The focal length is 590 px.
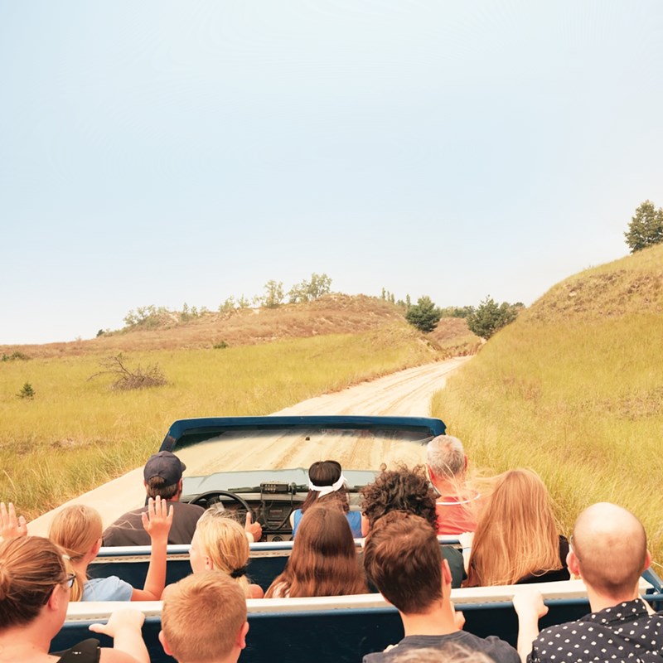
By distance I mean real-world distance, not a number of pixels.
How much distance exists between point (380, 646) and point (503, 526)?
2.71 feet

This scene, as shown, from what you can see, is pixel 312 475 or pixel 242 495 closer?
pixel 312 475

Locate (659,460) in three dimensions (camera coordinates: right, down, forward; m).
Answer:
(5.60, 2.20, 10.02)

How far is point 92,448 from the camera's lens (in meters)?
13.8

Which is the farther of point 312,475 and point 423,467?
point 423,467

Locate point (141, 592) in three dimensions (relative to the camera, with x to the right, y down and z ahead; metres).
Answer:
(-0.75, 1.04, 2.33)

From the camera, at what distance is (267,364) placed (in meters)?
42.7

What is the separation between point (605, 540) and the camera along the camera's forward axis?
171cm

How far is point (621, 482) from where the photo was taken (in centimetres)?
747

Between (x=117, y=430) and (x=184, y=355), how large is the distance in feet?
126

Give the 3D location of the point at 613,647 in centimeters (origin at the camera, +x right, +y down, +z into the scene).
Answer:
(77, 87, 161)

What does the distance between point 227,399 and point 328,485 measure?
63.7 feet

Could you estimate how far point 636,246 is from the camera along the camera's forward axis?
260 ft

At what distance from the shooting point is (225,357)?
161ft

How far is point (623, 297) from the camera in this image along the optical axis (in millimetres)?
40875

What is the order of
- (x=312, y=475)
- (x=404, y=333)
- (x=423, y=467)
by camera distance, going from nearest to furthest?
(x=312, y=475), (x=423, y=467), (x=404, y=333)

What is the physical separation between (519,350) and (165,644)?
34.8 m

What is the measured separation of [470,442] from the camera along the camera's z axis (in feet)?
31.3

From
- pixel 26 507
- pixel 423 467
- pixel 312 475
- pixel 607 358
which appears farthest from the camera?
pixel 607 358

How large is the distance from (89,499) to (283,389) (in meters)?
16.7

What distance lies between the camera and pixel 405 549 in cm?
169

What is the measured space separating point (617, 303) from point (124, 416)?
33.6 m

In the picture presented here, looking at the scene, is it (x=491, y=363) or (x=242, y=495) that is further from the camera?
(x=491, y=363)
